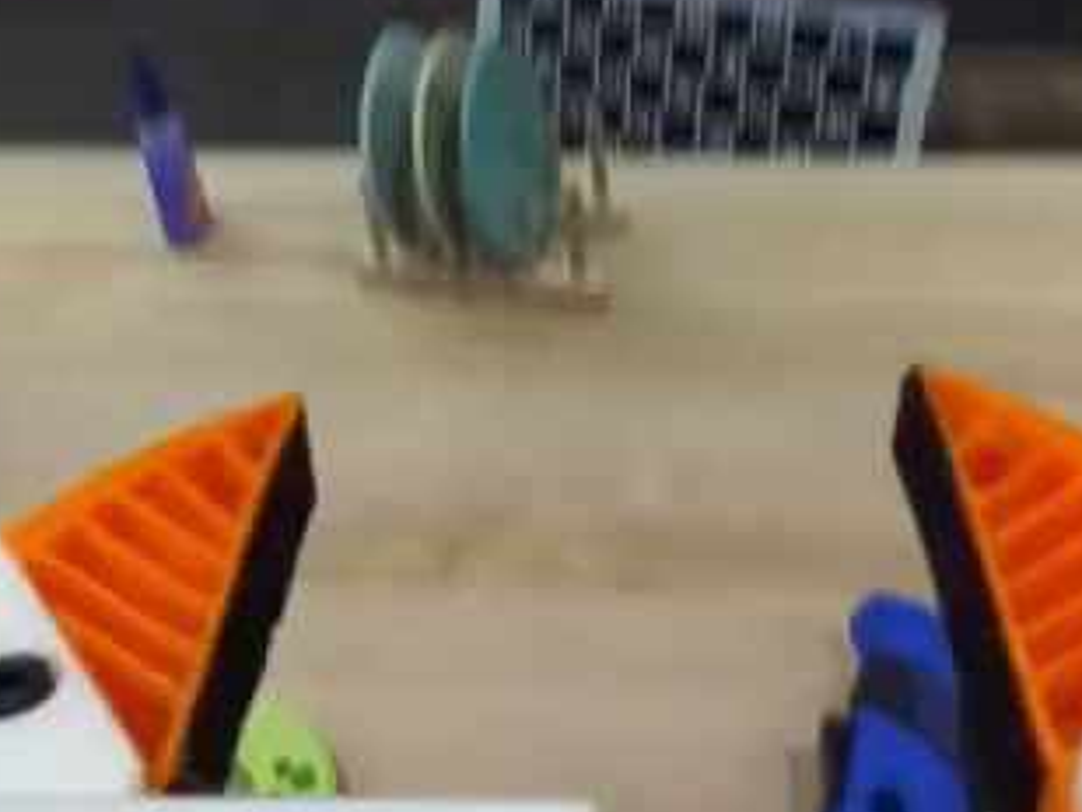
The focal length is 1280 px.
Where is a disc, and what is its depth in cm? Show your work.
Position in the image: (509, 173)
Opposite edges: (509, 50), (509, 267)
Apparent size = 267 - 50 = 217 px
Physical size ≈ 10.5 cm
Depth = focal length · physical size / apparent size = 1280 · 10.5 / 217 = 61.9 cm
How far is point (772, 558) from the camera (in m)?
0.518
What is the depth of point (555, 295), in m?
0.636
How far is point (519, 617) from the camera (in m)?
0.501
